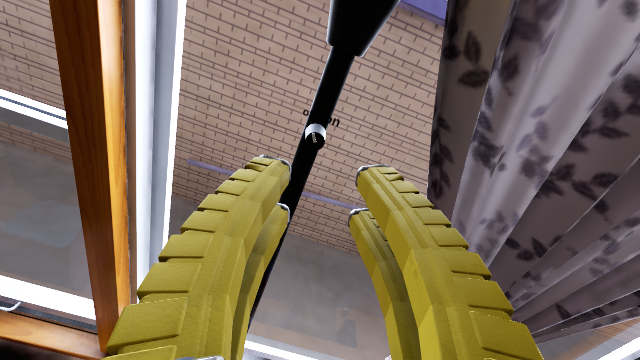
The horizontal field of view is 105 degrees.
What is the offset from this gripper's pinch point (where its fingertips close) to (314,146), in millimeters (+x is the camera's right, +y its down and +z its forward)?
(-5, -35, 33)

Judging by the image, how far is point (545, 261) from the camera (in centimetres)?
43.8

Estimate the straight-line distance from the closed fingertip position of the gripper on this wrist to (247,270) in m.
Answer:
0.057

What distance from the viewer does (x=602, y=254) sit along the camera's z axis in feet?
1.420

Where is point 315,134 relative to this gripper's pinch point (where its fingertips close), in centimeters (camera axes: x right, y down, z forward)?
(-0.4, -4.3, 2.9)

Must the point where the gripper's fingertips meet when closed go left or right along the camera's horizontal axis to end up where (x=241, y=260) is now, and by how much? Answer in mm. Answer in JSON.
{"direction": "left", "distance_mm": 26}

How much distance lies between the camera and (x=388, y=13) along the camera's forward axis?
157 mm

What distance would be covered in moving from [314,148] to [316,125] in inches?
0.74

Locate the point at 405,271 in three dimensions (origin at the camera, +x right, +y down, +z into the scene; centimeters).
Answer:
(3.1, 3.3, 9.0)

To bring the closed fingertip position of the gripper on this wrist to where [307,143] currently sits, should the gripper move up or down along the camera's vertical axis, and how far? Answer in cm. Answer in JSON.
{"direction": "up", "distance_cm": 3.7}

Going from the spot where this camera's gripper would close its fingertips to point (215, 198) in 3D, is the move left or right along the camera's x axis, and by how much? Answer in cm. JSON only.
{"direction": "left", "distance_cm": 4.2}

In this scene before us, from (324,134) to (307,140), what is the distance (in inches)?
0.58

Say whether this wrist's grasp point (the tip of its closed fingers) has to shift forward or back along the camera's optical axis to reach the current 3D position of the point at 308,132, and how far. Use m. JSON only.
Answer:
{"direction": "forward", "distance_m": 0.033}

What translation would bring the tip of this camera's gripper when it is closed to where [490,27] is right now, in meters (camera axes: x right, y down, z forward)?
(0.184, -0.176, 0.125)

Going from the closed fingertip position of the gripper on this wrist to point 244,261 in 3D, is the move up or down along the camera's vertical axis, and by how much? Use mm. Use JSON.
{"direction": "down", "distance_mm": 17}

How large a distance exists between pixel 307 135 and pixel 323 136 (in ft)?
0.037

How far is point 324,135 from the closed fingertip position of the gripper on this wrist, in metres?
0.056

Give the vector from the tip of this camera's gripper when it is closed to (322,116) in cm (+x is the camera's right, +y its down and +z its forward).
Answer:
(0.1, -5.9, 4.5)

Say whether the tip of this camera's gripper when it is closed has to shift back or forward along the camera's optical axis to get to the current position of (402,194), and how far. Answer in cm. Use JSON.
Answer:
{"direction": "back", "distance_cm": 3.1}

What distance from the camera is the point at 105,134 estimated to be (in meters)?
0.488
